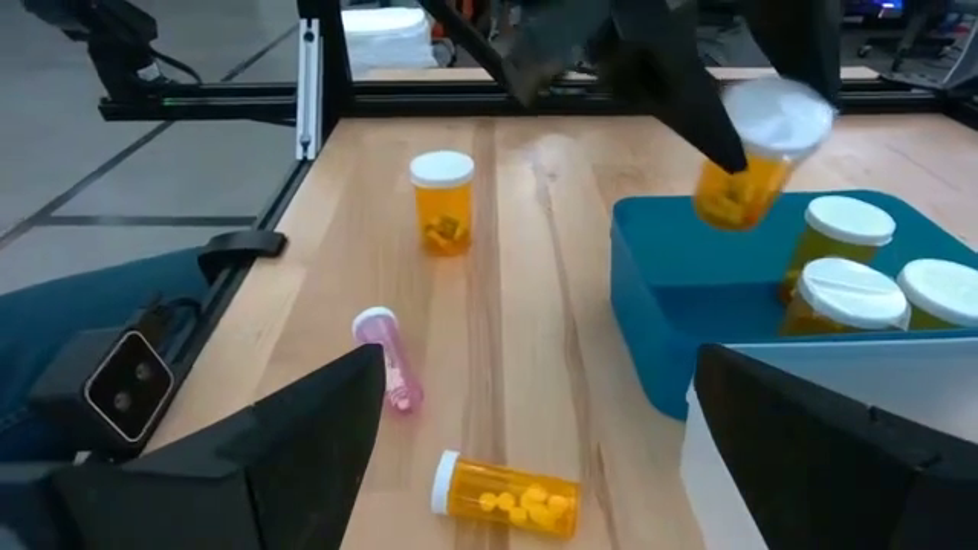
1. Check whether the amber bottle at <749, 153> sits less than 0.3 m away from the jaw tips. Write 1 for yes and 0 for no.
1
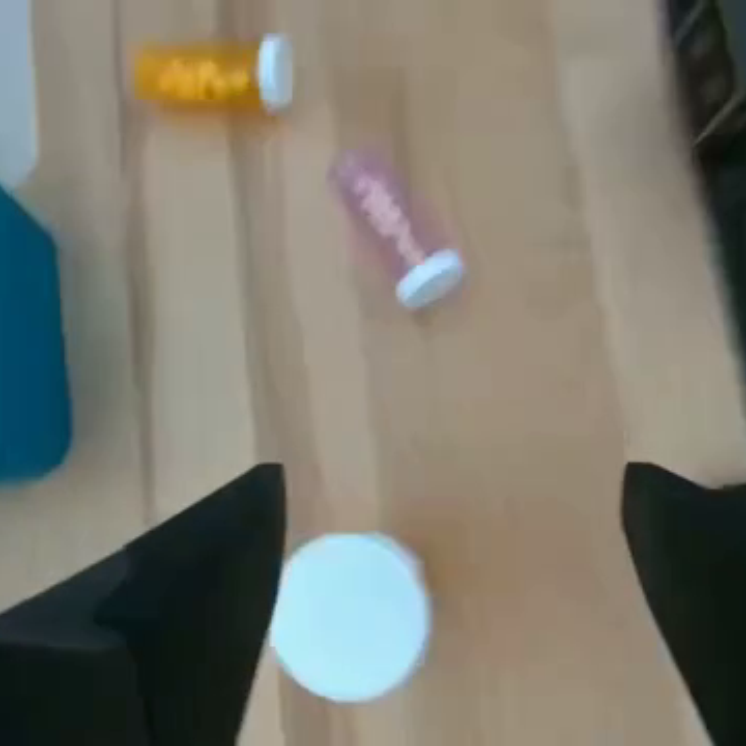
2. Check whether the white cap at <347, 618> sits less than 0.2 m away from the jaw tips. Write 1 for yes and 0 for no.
1
